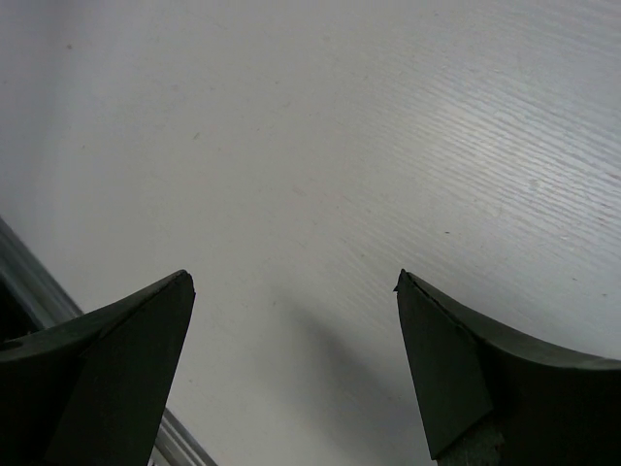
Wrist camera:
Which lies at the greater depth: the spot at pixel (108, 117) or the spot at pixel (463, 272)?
the spot at pixel (108, 117)
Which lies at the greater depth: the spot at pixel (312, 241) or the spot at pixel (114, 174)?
the spot at pixel (114, 174)
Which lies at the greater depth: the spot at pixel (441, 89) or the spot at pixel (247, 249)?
the spot at pixel (247, 249)
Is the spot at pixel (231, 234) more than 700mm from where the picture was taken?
no
